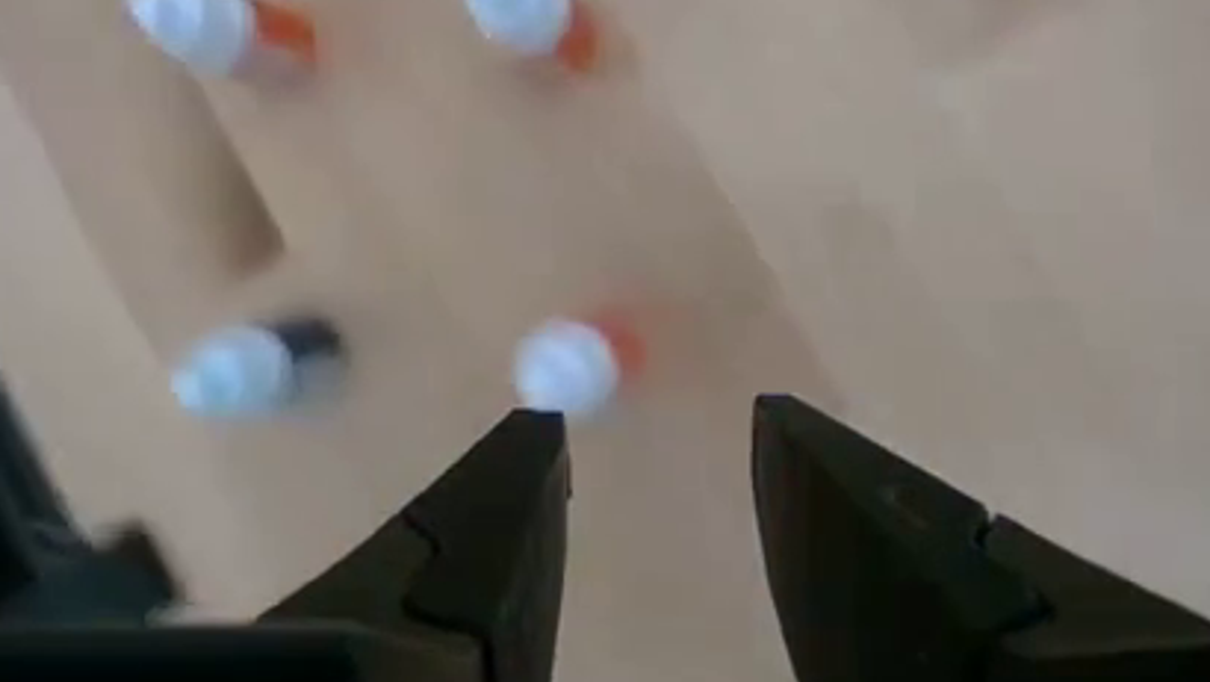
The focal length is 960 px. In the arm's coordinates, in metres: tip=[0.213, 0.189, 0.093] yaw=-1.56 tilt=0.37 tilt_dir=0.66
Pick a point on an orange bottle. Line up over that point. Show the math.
Orange bottle: pixel (568, 358)
Going straight down, the gripper lands at: (722, 323)
Error right in the image ~ -0.025 m
Error up in the image ~ -0.003 m
Image right, in the arm's axes = (cos(yaw), sin(yaw)) = (cos(-1.56), sin(-1.56)) = (0.011, -1.000)
Image up, in the arm's axes = (-sin(yaw), cos(yaw)) = (1.000, 0.011)
Move = error right * image right + error up * image up = -0.025 * (0.011, -1.000) + (-0.003) * (1.000, 0.011) = (-0.003, 0.025) m
Target = tip + move = (0.213, 0.189) + (-0.003, 0.025) = (0.210, 0.214) m
Distance to move = sqrt((-0.003)**2 + 0.025**2) = 0.025 m
Lined up to begin with (within 0.02 m)? 0.025 >= 0.02, so no
